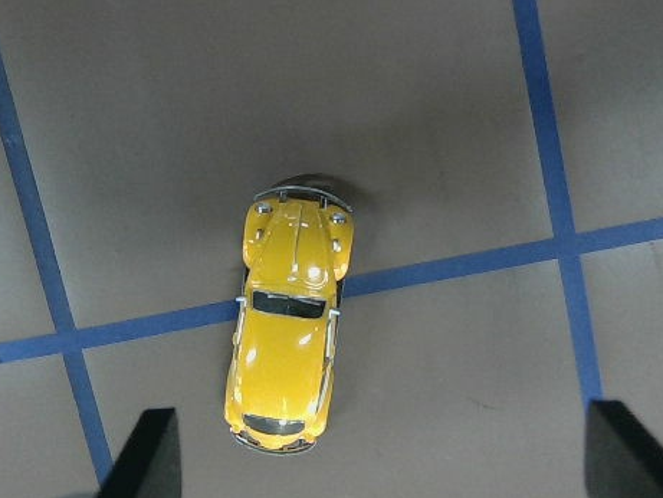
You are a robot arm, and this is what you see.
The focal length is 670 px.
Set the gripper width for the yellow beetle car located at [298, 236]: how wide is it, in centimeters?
The yellow beetle car located at [298, 236]: about 4.3 cm.
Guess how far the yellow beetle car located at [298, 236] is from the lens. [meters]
The yellow beetle car located at [298, 236] sits about 0.283 m away.
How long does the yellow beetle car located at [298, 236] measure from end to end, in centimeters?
Roughly 12.3 cm at its longest.
